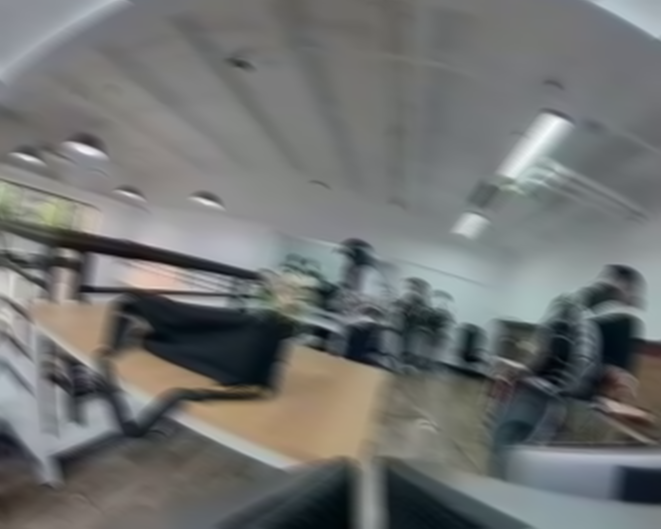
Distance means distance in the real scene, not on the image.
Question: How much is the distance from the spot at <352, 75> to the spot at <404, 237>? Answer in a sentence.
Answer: distance from the spot at <352, 75> to the spot at <404, 237> is roughly 3.39 m

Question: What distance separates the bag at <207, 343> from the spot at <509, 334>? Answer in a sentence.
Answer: The distance separating the bag at <207, 343> and the spot at <509, 334> is roughly 4.94 m.

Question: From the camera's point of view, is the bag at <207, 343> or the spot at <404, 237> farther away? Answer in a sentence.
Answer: Looking at the spot at <404, 237> and the bag at <207, 343>, the one further back is the spot at <404, 237>.

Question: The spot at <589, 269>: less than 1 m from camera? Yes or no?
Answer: no

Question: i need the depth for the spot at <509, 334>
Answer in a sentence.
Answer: The depth at the spot at <509, 334> is 4.14 m.

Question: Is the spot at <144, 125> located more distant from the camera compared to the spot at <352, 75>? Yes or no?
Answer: yes

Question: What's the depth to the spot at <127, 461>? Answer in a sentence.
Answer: The camera is separated from the spot at <127, 461> by 1.04 m.

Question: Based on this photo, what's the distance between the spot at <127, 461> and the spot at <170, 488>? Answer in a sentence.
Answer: Measured in 3D, the distance from the spot at <127, 461> to the spot at <170, 488> is 0.30 m.

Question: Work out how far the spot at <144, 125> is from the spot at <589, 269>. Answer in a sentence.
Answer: Measured in 3D, the distance from the spot at <144, 125> to the spot at <589, 269> is 7.68 m.

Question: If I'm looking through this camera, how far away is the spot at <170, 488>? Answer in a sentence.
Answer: The z-distance from the camera to the spot at <170, 488> is 0.96 m.

